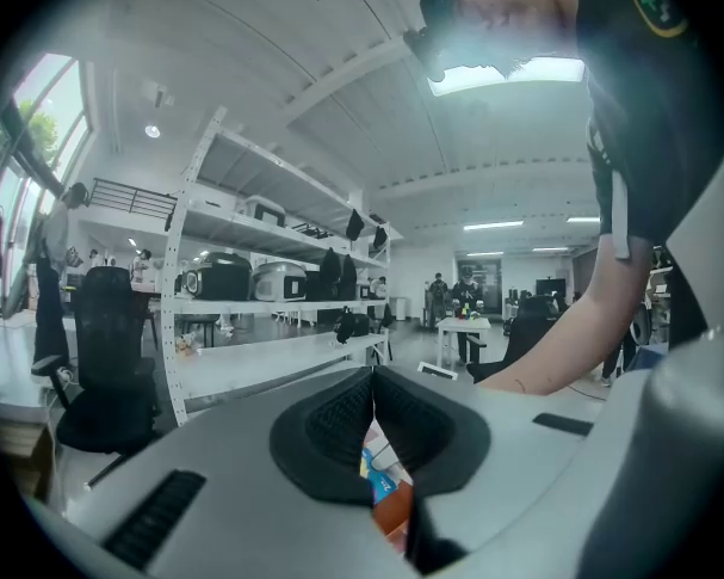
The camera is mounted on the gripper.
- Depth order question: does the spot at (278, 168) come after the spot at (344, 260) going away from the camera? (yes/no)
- No.
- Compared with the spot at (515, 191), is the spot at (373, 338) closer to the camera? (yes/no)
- Yes.
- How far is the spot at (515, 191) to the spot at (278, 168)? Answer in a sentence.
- Taking depth into account, the spot at (515, 191) and the spot at (278, 168) are 3.59 meters apart.
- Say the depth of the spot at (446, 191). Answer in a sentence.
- From where the picture was taken, the spot at (446, 191) is about 2.70 meters away.
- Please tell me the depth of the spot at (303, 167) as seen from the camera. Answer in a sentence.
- The distance from the camera to the spot at (303, 167) is 2.42 meters.
